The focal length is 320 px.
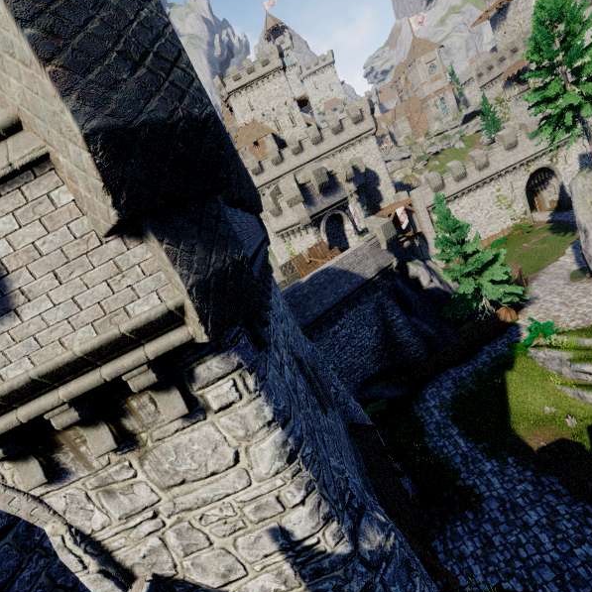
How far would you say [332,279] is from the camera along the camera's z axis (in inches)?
862

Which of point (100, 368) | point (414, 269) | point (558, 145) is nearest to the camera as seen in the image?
point (100, 368)

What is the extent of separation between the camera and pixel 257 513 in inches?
177

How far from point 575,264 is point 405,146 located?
188 feet

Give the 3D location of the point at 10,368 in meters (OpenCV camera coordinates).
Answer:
(-2.94, 0.75, 3.30)

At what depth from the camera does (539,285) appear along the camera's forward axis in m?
25.7

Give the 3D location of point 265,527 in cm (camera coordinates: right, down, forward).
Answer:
(-45, 338, 456)

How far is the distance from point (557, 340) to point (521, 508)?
29.8ft

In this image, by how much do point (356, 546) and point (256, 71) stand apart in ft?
202

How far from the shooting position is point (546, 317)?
2001 centimetres

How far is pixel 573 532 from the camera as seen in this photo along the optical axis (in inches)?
443

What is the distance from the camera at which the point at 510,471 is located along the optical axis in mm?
14268

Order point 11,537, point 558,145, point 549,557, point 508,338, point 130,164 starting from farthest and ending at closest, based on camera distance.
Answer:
point 558,145 > point 508,338 > point 549,557 > point 11,537 > point 130,164

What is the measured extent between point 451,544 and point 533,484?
4415 millimetres

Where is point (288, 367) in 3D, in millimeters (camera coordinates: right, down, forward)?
(-159, 1463, 6450)

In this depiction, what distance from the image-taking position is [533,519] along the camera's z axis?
12.2m

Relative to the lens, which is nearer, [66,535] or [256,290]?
[256,290]

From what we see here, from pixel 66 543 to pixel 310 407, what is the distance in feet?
14.3

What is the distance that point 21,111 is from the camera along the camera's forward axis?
9.04ft

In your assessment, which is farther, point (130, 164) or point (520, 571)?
point (520, 571)

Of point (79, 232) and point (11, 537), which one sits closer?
point (79, 232)

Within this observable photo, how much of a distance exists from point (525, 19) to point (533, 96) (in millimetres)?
53378

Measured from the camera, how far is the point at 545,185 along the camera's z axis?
4339 cm
